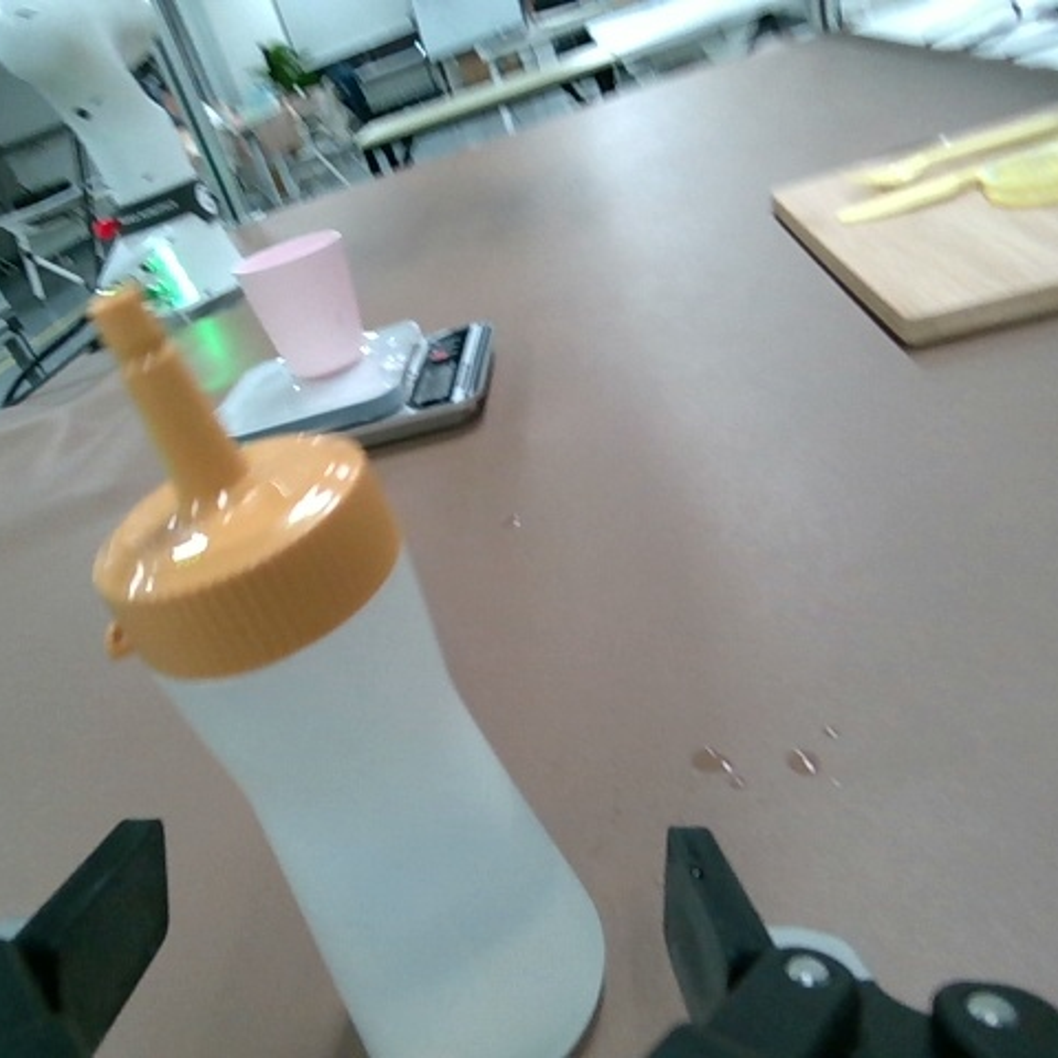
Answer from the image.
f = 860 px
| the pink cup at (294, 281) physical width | 2.6 in |
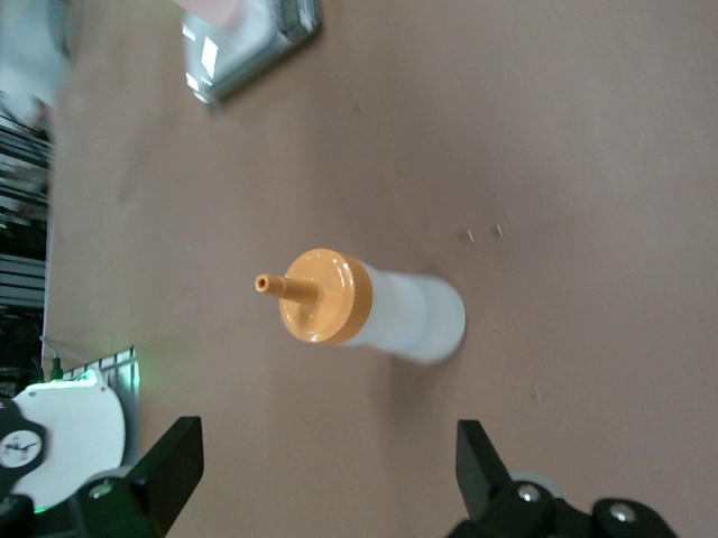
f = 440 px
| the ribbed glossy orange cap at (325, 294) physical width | 2.1 in |
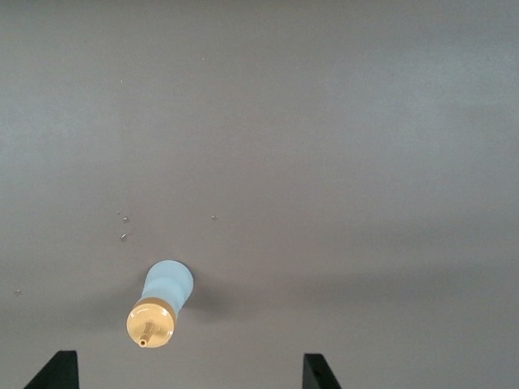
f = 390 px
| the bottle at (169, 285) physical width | 1.8 in |
